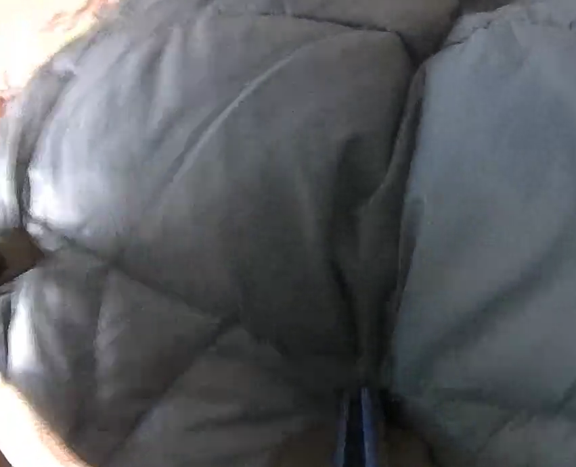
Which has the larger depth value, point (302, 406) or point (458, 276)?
point (302, 406)

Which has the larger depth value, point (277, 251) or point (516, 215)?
point (277, 251)

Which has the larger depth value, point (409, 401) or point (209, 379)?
point (209, 379)

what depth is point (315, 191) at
0.12 m

